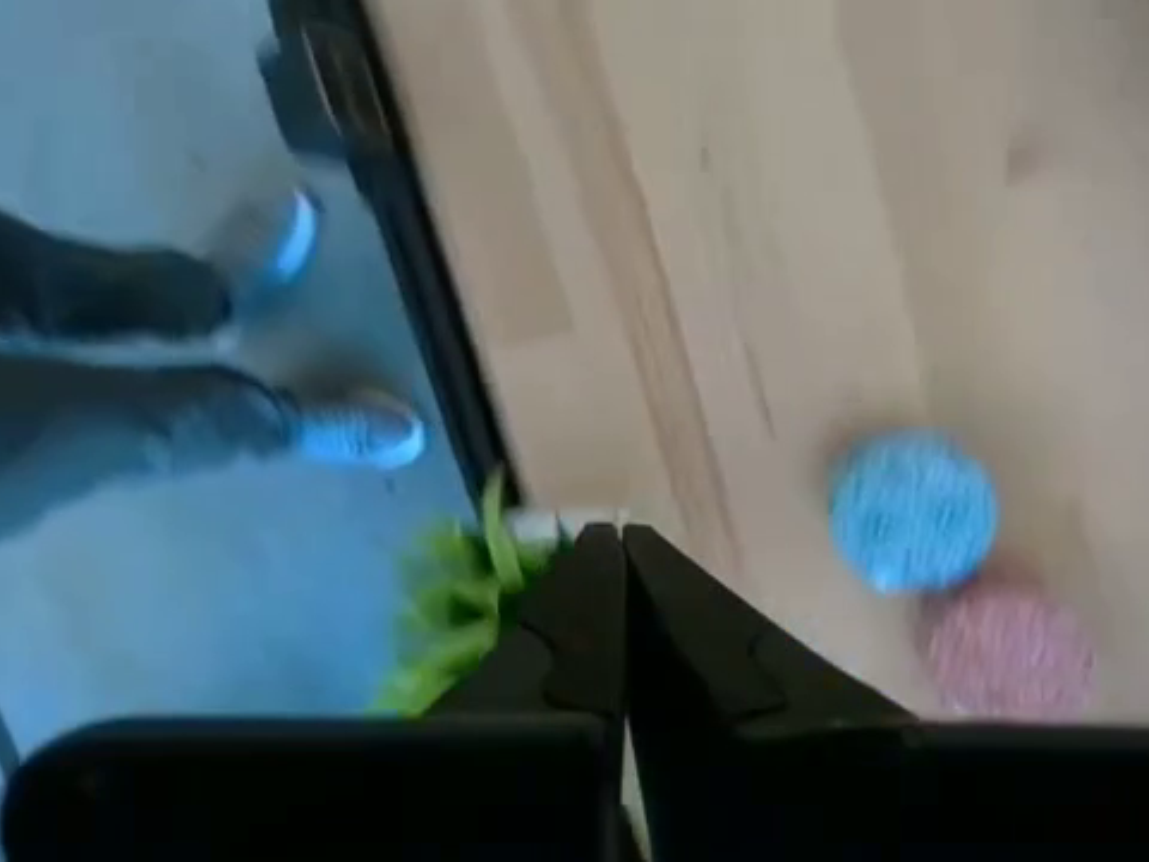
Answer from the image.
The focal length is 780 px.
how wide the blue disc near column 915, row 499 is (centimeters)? 6.1
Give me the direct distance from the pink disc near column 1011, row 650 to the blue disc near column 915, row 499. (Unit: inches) 2.8
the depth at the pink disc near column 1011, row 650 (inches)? 12.0
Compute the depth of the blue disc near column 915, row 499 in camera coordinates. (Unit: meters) 0.301
